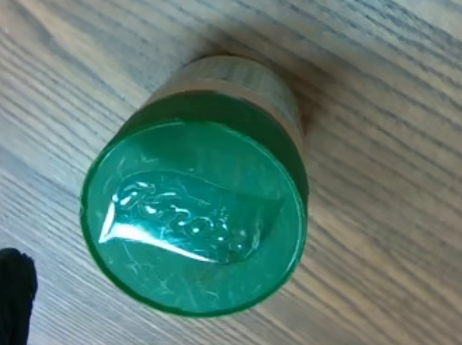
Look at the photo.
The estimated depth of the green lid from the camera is 5 inches.
